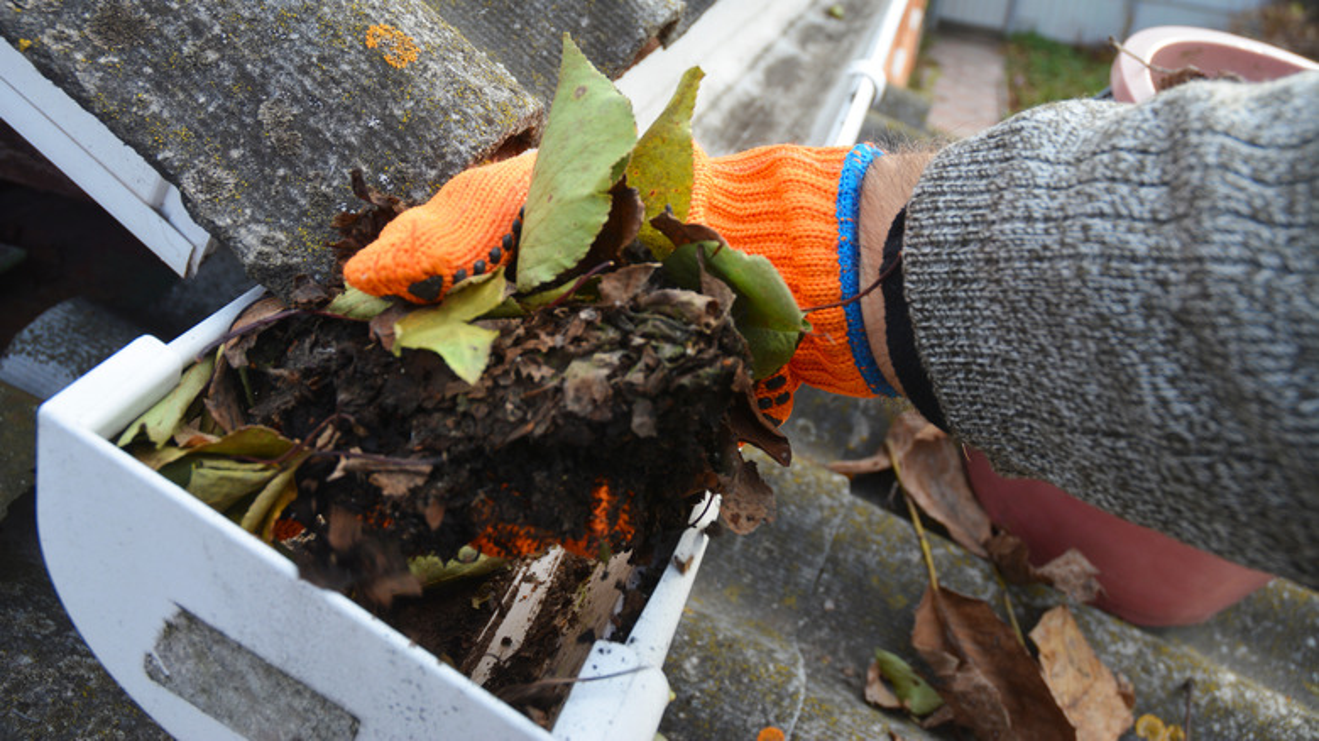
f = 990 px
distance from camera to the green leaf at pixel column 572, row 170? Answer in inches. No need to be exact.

12 in

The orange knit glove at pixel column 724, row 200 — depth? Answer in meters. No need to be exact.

0.39 m

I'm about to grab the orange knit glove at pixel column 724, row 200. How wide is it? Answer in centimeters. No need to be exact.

10 cm

